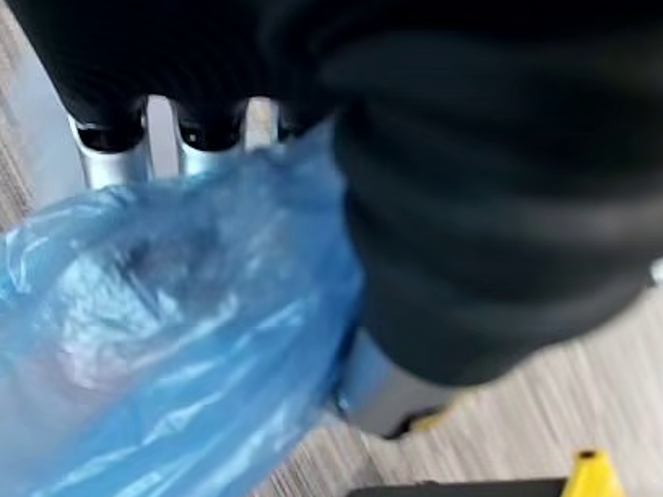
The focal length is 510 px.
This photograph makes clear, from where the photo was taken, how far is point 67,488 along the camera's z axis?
0.311 ft

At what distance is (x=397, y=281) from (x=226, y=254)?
0.048 meters

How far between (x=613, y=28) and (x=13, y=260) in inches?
4.66

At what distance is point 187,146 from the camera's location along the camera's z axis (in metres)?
0.131

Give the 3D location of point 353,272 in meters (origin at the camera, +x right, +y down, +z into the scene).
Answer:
(0.005, 0.005, 0.110)

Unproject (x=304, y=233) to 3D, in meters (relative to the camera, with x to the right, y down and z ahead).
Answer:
(-0.006, -0.003, 0.113)

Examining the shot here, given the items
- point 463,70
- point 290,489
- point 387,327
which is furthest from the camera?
point 290,489

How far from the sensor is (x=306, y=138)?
11.8 cm

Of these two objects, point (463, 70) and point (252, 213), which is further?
point (252, 213)

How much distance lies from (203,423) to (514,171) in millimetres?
76

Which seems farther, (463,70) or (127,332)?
(127,332)

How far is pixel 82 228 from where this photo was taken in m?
0.115

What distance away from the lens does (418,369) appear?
0.295 ft

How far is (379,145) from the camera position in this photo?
0.231ft

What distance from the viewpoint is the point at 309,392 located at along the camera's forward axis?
4.31 inches

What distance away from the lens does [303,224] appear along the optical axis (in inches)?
4.48

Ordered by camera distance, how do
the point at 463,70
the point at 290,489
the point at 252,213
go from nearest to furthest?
the point at 463,70 → the point at 252,213 → the point at 290,489

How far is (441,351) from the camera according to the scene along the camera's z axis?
3.27 inches

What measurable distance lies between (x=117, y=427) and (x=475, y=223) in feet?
0.267

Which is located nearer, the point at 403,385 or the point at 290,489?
the point at 403,385

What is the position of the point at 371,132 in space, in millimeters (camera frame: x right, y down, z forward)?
(5, -15, 71)

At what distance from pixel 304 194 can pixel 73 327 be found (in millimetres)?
58

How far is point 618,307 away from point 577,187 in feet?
0.109
